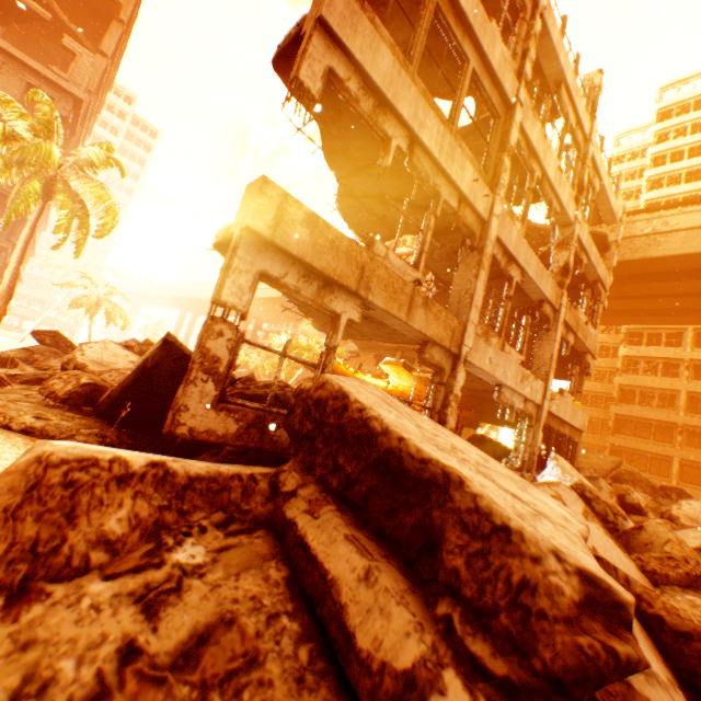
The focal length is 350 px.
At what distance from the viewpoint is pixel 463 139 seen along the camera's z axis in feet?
31.4

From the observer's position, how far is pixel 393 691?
169 centimetres

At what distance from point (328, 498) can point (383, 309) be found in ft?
10.9

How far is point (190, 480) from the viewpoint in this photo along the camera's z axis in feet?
9.28

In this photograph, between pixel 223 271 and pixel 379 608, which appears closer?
pixel 379 608

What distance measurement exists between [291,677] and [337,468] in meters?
1.36

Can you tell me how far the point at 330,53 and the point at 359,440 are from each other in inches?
199

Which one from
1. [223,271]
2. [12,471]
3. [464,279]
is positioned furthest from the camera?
[464,279]

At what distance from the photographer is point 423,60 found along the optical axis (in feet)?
25.7

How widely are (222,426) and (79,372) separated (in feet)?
16.8

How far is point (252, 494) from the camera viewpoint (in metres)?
2.98

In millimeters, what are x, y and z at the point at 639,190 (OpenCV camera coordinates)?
(36360, -20215, 44156)

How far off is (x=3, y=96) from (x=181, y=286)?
217 feet

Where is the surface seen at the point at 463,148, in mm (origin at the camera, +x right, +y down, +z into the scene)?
(2278, -4061, 7043)

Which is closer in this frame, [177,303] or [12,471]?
[12,471]

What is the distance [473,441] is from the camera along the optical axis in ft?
49.3

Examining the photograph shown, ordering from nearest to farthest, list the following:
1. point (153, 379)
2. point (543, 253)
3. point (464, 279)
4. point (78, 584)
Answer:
point (78, 584), point (153, 379), point (464, 279), point (543, 253)

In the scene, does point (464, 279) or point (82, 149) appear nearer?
point (464, 279)

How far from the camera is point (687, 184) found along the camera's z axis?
119ft

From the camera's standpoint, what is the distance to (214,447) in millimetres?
5035

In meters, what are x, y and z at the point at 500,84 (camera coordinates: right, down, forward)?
(3.27, -5.81, 7.67)

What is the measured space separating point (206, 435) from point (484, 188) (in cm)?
717

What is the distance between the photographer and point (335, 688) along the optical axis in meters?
1.91
